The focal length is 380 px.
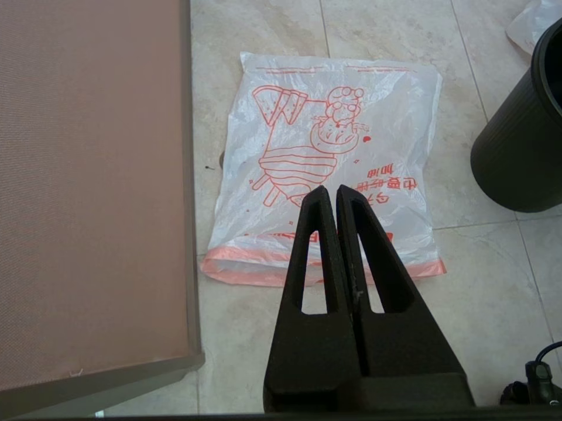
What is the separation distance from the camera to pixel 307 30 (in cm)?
87.2

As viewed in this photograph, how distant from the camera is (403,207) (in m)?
0.59

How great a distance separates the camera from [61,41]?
37.4 cm

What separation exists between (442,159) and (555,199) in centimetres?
21.1

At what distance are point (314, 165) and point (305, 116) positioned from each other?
10.9cm

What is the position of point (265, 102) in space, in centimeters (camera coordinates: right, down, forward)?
(-2.8, -21.6, 76.4)

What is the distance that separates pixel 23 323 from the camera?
28.2cm

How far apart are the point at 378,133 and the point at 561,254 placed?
0.41 meters

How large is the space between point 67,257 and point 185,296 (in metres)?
0.27

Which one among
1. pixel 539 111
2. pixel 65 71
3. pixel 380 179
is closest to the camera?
pixel 65 71

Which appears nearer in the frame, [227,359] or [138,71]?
[138,71]

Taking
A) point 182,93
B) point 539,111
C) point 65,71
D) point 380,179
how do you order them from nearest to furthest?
point 65,71 → point 539,111 → point 380,179 → point 182,93

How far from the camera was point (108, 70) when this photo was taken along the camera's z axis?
44.3 cm

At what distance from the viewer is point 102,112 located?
41.9 centimetres

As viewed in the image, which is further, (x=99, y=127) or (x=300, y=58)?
(x=300, y=58)

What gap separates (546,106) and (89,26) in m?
0.55

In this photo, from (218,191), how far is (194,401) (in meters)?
0.36

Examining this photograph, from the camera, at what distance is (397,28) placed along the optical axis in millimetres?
872

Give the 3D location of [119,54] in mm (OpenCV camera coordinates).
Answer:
(-196, -191, 475)

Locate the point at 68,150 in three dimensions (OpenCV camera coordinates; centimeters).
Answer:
(-19.1, -5.4, 35.4)

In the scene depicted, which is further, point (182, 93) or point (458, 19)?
point (458, 19)

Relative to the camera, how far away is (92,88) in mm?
406

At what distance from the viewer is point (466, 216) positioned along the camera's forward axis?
0.70 metres
